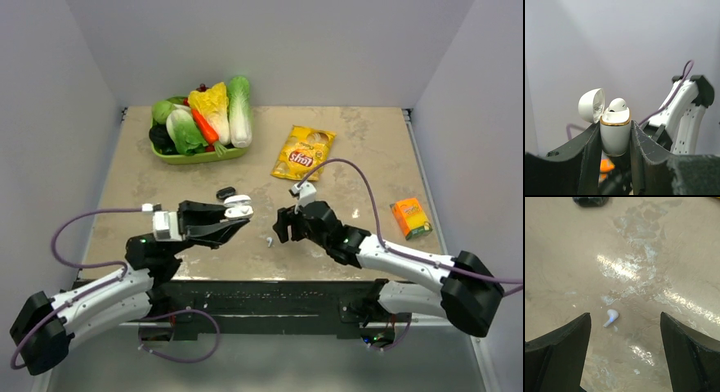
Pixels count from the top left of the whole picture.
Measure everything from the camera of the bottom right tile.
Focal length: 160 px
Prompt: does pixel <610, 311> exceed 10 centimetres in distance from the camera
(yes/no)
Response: yes

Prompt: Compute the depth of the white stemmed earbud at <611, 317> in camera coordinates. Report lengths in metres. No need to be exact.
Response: 0.24 metres

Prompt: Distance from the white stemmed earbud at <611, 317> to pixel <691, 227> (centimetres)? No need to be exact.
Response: 18 centimetres

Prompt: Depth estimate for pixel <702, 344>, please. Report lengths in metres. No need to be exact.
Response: 0.07 metres

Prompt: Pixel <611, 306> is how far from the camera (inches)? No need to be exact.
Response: 10 inches

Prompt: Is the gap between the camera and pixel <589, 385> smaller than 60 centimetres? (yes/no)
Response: yes

